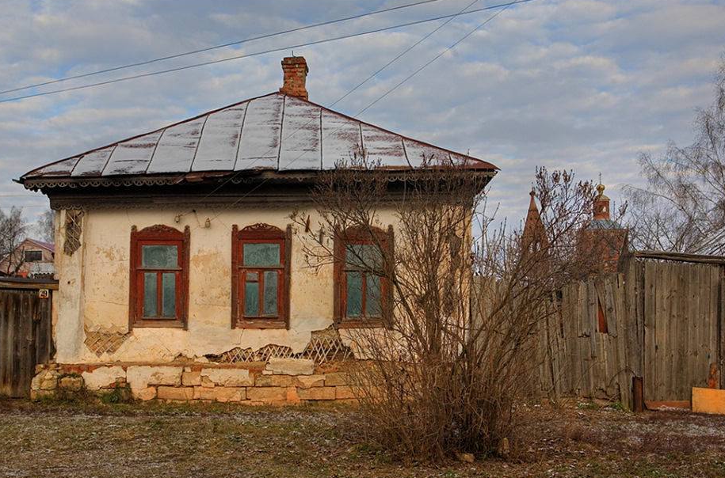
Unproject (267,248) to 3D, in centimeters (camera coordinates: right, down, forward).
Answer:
(-143, 15, 958)

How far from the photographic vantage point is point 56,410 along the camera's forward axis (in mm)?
8954

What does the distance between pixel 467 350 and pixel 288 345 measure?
4.30 metres

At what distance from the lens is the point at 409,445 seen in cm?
563

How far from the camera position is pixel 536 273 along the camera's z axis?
571 cm

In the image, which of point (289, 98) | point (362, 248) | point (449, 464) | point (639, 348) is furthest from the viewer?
point (289, 98)

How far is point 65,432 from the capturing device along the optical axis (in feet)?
24.1

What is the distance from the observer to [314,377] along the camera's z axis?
30.5ft

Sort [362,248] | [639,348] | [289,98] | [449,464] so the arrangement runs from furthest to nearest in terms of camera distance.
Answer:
1. [289,98]
2. [639,348]
3. [362,248]
4. [449,464]

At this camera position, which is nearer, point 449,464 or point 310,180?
point 449,464

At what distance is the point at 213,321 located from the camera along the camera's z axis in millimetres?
9496

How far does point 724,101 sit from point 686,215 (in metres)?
4.50

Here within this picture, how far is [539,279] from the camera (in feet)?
18.7

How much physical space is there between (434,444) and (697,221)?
2050 centimetres

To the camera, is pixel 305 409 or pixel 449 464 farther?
pixel 305 409

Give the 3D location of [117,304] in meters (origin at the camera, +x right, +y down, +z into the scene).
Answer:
(-3.71, 0.99, 9.60)

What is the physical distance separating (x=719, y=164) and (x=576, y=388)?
15291mm

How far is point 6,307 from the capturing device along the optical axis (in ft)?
32.1

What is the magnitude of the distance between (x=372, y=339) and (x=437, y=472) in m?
1.30

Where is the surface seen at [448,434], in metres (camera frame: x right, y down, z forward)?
(0.77, 1.74, 5.64)

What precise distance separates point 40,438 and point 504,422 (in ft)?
16.6

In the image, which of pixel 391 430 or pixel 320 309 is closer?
pixel 391 430

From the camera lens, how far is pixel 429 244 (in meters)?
5.71
